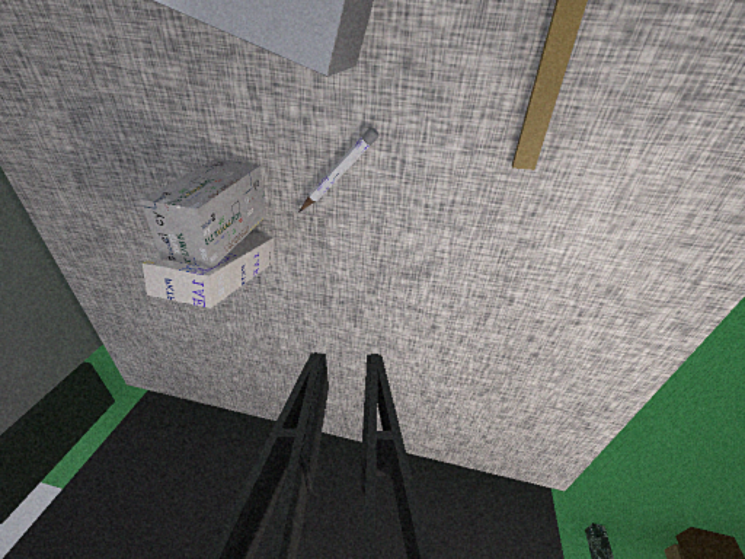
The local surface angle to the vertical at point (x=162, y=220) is 90°.
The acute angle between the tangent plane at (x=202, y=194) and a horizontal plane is 90°.
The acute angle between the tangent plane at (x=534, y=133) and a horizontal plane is 0°.
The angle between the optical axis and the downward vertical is 38°.
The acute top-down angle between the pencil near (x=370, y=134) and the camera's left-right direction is 46°.
